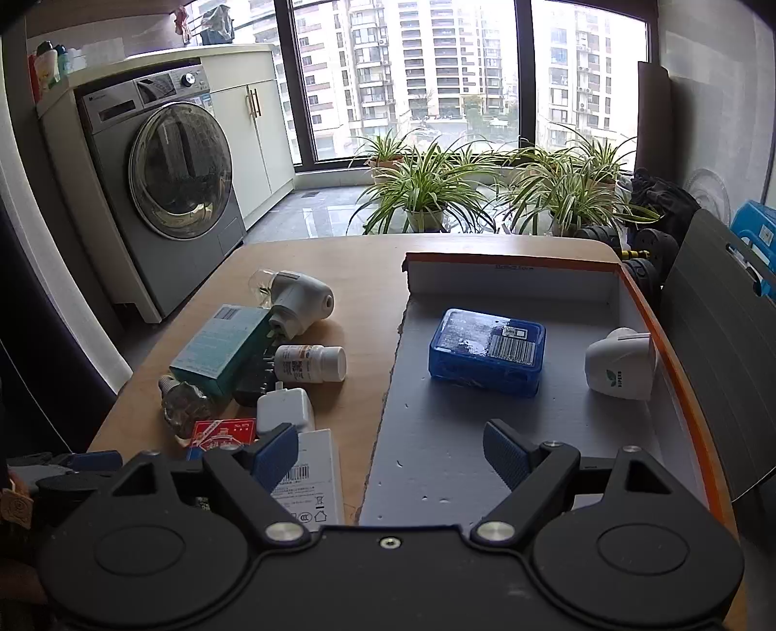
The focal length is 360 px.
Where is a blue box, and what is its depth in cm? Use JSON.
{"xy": [485, 351], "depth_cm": 25.6}
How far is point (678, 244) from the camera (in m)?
0.876
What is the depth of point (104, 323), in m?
0.919
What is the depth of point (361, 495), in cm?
21.8
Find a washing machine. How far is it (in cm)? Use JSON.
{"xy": [164, 193], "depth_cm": 88.4}
